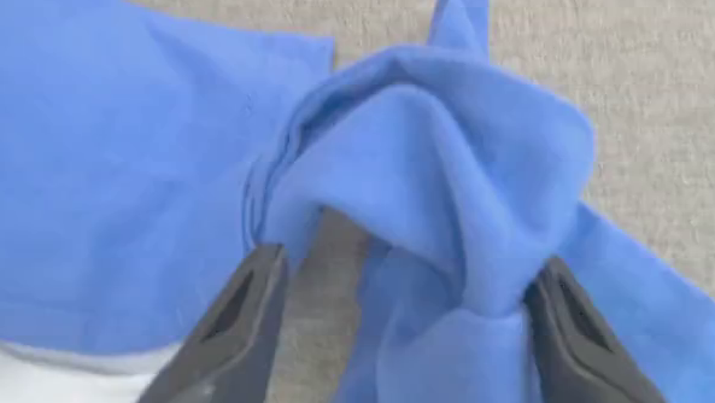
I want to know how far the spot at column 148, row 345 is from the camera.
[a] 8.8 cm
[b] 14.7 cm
[b]
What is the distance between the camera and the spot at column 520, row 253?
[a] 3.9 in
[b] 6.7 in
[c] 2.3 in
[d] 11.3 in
[a]
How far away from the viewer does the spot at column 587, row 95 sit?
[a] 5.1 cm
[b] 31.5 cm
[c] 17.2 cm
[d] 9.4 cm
[c]
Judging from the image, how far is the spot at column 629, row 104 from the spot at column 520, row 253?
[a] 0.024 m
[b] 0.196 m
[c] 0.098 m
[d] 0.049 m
[c]
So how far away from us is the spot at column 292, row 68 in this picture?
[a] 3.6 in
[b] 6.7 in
[b]
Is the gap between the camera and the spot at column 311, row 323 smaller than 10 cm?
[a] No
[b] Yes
[a]
